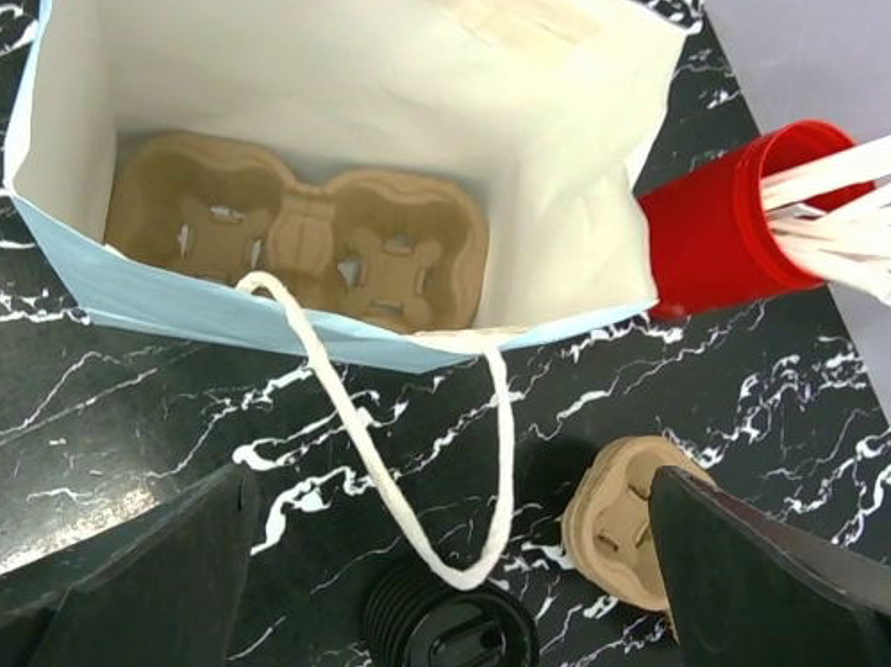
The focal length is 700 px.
For the red cup and the bag at column 500, row 75, which is closer to the gripper's fingertips?
A. the red cup
B. the bag
Answer:
B. the bag
Is the brown pulp cup carrier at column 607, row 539 within the 80 centimetres mark from the gripper's fingertips when measured in a straight line?
A. No
B. Yes
Answer:
B. Yes
